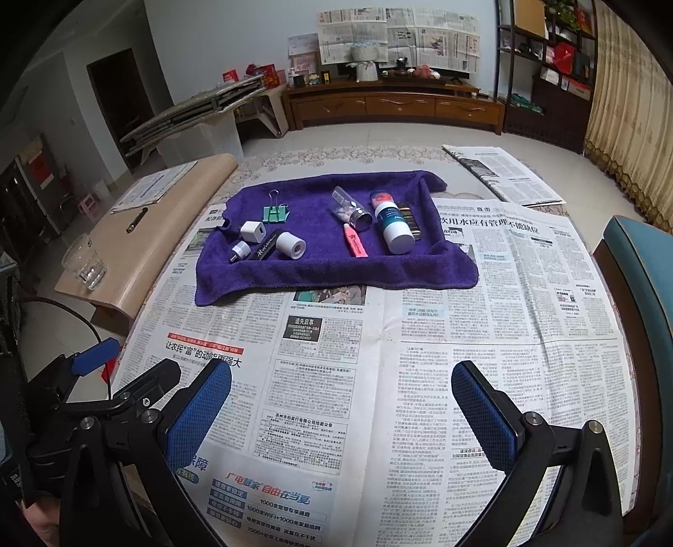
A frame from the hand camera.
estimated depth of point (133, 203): 49.9 cm.
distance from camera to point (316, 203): 42.2 cm.
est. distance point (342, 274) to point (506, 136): 225.2 cm.
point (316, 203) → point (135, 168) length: 358.8 cm.
